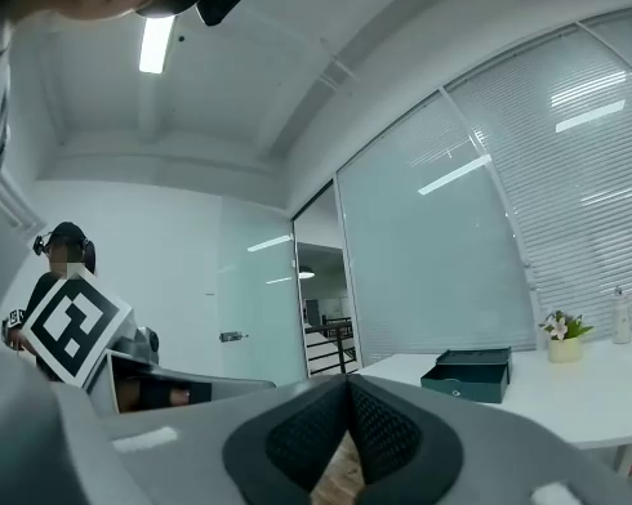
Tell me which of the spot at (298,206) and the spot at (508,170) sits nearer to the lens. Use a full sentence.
In the comparison between the spot at (298,206) and the spot at (508,170), the closer to the camera is the spot at (508,170).
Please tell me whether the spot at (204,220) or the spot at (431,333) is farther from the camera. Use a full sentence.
Between the spot at (431,333) and the spot at (204,220), the one that lies farther from the camera is the spot at (204,220).
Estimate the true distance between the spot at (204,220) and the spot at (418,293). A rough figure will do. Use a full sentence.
The real-world distance between the spot at (204,220) and the spot at (418,293) is approximately 2.0 metres.
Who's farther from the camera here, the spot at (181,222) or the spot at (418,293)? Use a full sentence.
Of the spot at (181,222) and the spot at (418,293), the one sitting further away is the spot at (181,222).
